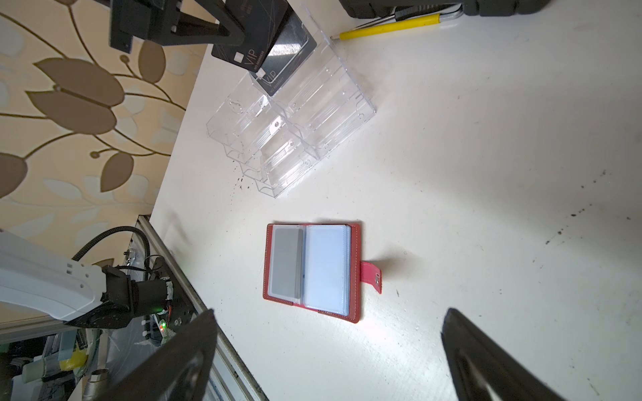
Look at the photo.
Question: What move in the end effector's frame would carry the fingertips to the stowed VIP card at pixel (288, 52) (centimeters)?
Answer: left by 4.6 cm, up by 11.2 cm, forward by 24.2 cm

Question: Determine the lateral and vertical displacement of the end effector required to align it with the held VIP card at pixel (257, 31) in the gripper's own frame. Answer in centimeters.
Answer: left by 7.9 cm, up by 13.0 cm

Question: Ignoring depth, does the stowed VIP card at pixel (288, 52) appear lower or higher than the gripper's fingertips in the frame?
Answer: higher

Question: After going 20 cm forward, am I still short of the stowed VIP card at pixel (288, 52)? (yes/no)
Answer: yes

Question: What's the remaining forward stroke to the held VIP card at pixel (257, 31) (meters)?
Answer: 0.237 m

